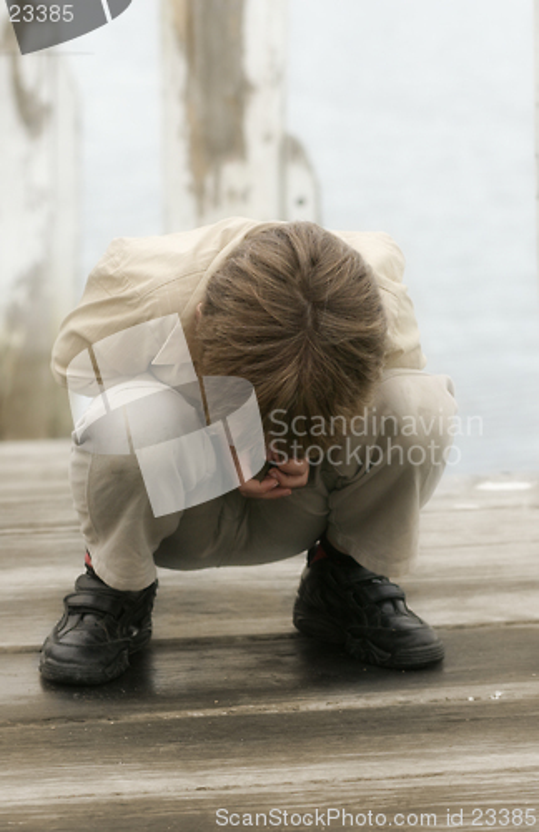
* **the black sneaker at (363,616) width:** 0.08 metres
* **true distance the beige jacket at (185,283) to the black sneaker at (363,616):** 0.38 metres
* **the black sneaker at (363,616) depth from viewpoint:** 1.30 metres
